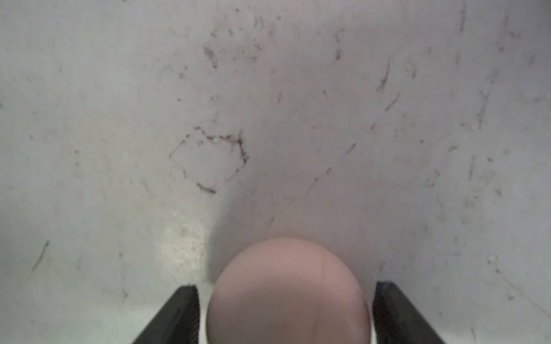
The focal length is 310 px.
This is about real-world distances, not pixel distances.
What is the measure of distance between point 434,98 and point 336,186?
0.039 meters

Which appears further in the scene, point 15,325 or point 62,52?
point 15,325

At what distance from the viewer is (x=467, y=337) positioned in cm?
10.9

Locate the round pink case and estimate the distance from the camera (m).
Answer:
[287,328], 0.091 m

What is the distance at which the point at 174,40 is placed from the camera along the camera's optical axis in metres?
0.091

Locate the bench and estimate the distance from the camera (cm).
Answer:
(41, 96), 10.0 cm

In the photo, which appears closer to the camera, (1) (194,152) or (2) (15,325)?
(1) (194,152)

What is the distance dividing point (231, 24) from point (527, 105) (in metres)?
0.091

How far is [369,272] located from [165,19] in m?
0.100

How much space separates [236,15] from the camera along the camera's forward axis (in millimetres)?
88

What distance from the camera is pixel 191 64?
93 mm

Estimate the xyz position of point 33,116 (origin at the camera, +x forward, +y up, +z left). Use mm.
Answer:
(103, 18, 80)

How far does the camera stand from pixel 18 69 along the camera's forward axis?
3.88 inches

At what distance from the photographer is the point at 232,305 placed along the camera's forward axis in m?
0.095

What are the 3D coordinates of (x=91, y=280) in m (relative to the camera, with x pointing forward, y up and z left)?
(0.118, -0.035, 0.066)

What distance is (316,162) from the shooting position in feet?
0.322

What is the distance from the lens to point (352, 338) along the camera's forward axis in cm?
9.0

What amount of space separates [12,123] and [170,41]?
61mm

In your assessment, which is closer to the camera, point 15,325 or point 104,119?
point 104,119
